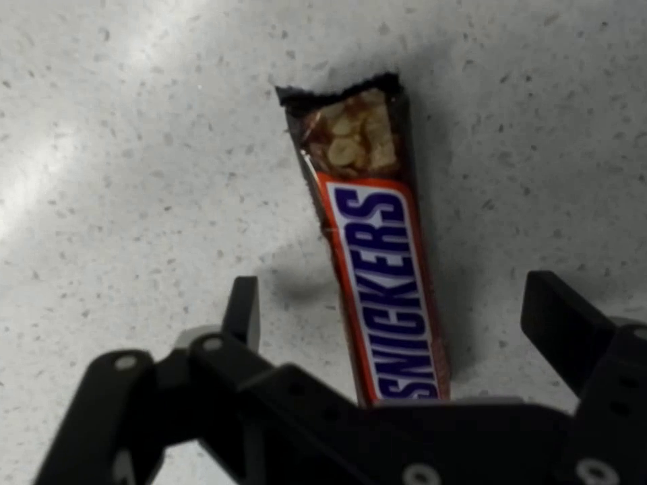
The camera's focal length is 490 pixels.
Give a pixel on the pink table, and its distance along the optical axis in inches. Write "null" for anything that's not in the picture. null
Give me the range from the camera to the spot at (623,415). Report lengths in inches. Approx. 3.4 inches
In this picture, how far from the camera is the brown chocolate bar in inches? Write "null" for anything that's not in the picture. Approx. 5.7 inches
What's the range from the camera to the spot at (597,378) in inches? Approx. 3.7 inches
